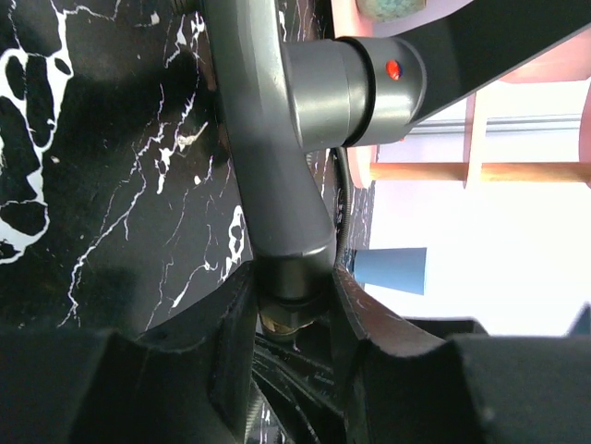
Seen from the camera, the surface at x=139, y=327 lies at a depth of 0.189 meters.
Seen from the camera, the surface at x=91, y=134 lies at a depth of 0.157 meters.
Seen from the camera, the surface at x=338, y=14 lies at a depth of 0.433 meters.
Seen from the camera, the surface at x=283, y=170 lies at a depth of 0.128 meters.
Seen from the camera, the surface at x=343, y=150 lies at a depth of 0.518 meters.
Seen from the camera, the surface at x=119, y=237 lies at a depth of 0.174 meters.
